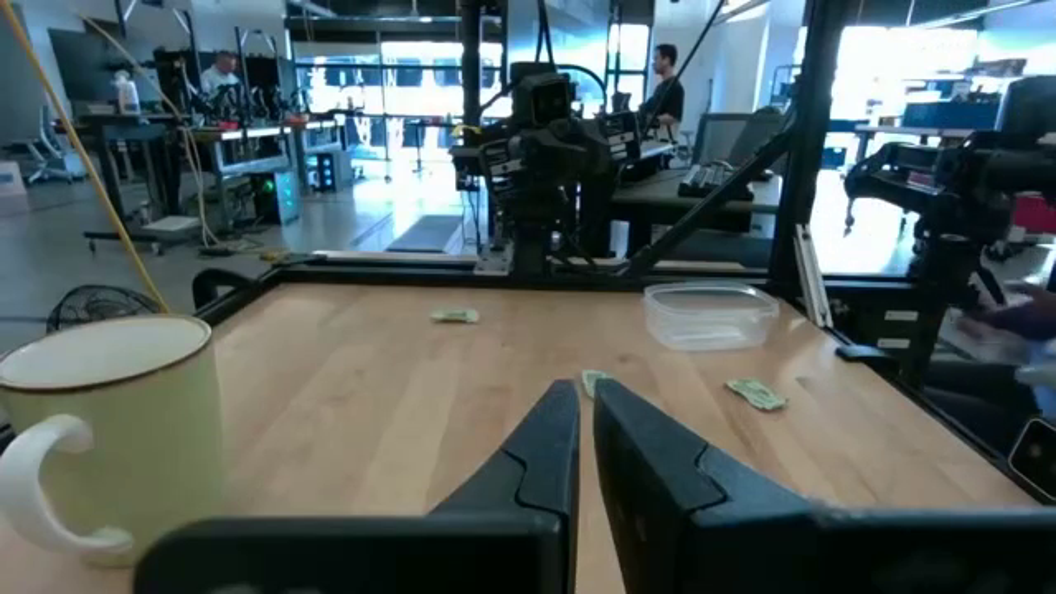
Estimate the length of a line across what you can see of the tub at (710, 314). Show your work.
Actual size ≈ 15.9 cm
Edge pixels: (645, 316), (776, 316)
Apparent size = 776 − 645 = 131 px
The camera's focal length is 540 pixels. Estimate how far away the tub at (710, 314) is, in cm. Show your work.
Depth = focal length × actual size ÷ apparent size = 540 × 15.9 ÷ 131 = 65.5 cm
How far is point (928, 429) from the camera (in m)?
0.462
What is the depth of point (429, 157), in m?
5.494
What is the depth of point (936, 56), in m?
4.350
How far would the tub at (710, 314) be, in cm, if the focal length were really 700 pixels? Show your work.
Depth = focal length × actual size ÷ apparent size = 700 × 15.9 ÷ 131 = 85.0 cm
